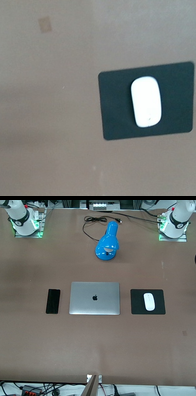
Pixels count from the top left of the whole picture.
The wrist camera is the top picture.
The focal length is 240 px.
The physical length of the mouse at (x=146, y=101) comes to roughly 4.5 in.
The breadth of the mouse at (x=146, y=101) is about 2.4 in.
Looking through the camera, the mouse at (x=146, y=101) is about 21.1 in away.
